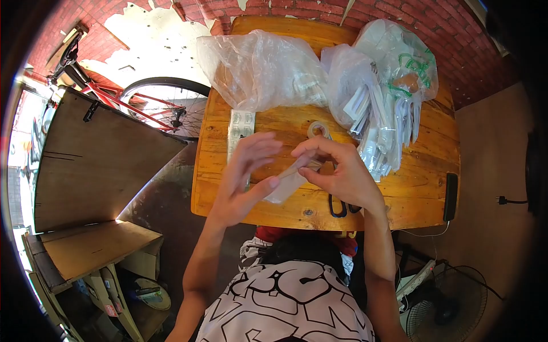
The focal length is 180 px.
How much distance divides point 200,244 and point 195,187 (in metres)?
0.13

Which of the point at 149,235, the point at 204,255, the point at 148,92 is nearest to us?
the point at 204,255

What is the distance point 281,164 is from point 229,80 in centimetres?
21.5

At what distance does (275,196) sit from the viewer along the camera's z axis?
14.07 inches

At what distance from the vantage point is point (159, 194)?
106.5 cm

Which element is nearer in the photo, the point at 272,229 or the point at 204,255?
the point at 204,255

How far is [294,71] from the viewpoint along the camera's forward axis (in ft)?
1.08

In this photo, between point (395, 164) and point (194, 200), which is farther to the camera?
point (194, 200)

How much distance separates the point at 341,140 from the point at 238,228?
100.4 centimetres

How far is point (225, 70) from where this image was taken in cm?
32.5

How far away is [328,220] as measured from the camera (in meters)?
0.36

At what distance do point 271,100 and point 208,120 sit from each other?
6.04 inches

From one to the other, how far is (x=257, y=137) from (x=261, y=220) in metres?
0.19

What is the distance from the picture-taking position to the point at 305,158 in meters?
0.28

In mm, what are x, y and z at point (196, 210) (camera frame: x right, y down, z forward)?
(-169, 87, 363)

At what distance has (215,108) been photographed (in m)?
0.37

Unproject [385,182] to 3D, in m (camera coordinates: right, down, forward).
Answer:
(0.273, 0.026, 0.359)

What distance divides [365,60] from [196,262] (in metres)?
0.50

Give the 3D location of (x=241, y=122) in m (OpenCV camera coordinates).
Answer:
(-0.066, -0.104, 0.361)

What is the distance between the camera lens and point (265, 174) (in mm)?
371

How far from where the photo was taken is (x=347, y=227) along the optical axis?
1.165 feet

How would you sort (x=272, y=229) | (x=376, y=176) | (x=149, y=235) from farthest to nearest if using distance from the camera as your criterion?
(x=149, y=235)
(x=272, y=229)
(x=376, y=176)

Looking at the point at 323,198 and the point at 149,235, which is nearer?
the point at 323,198
